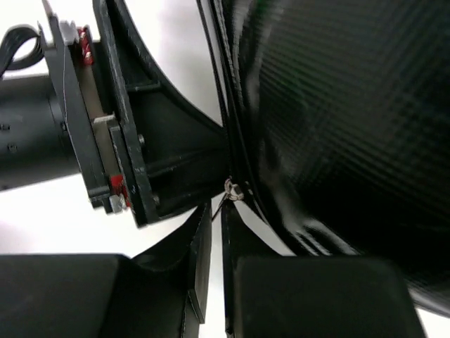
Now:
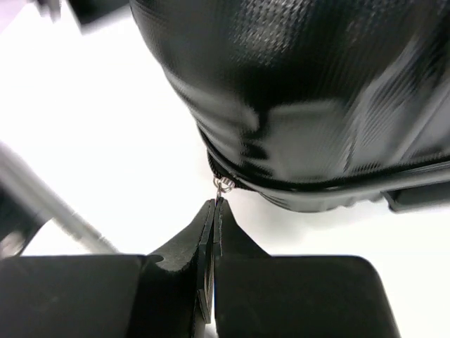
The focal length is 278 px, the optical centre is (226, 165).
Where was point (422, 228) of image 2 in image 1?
hidden
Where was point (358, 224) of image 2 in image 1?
hidden
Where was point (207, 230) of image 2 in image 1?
on the gripper
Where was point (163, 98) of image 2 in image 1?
hidden
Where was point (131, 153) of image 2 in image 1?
[47, 205]
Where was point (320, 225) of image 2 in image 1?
hidden
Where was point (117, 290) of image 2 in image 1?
on the gripper
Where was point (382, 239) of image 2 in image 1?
hidden
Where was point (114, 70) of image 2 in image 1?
hidden
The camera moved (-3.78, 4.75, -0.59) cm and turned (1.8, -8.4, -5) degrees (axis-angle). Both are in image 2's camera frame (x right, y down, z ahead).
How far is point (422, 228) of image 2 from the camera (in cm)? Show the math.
Same point in image 1: hidden, so can't triangulate
Estimated depth ~ 19.6 cm
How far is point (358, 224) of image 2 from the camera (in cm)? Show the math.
Same point in image 1: hidden, so can't triangulate
Estimated depth ~ 21.1 cm
